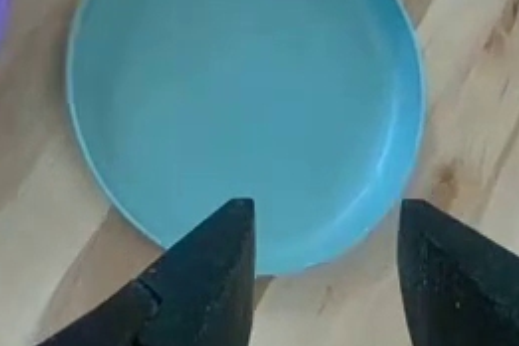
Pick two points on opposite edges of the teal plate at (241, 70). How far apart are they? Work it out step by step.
True size: about 18.8 cm
Edge pixels: (71, 31), (420, 133)
Size in pixels = sqrt((420 - 71)^2 + (133 - 31)^2) = 364 px
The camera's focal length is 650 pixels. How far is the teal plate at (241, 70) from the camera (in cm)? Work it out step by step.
Depth = focal length * true size / size in pixels = 650 * 18.8 / 364 = 33.6 cm
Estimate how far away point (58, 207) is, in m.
0.290
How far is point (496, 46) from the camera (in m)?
0.404
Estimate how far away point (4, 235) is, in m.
0.280
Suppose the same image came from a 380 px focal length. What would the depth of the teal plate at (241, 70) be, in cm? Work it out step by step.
Depth = focal length * true size / size in pixels = 380 * 18.8 / 364 = 19.6 cm
